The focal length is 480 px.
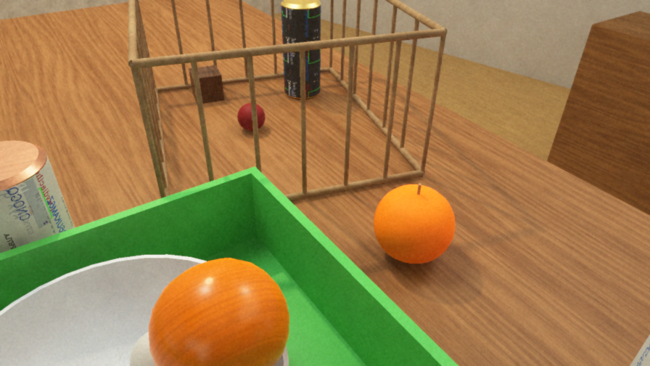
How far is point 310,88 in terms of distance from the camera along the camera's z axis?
683mm

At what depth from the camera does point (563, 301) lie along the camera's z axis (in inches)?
15.46

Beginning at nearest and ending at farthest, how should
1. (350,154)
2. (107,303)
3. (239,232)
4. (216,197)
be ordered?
(107,303), (216,197), (239,232), (350,154)

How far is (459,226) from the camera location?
468 mm

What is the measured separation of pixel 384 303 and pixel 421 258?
0.115 m

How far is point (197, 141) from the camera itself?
59.5 centimetres

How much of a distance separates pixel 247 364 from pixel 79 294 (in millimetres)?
163

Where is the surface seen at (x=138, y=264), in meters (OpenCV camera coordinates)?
(-0.134, 0.059, 0.345)

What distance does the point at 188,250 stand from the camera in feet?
1.341

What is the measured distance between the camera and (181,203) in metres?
0.381

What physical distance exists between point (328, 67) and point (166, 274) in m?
0.510

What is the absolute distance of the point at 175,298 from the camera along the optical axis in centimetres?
24.4

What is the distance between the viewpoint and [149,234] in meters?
0.378

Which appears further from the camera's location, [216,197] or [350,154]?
[350,154]

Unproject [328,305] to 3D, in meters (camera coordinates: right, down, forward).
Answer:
(0.003, 0.092, 0.360)

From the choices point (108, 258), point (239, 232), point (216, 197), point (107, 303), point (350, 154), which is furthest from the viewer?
point (350, 154)

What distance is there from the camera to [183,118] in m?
0.646

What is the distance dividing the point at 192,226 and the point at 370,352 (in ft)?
0.581

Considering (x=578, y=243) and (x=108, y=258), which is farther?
(x=578, y=243)

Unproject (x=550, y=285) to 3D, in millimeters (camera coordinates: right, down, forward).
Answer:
(192, 87, 408)

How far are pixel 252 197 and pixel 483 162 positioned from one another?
0.956 feet

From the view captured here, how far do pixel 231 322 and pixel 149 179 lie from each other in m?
0.336

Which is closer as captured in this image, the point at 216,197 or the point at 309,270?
the point at 309,270
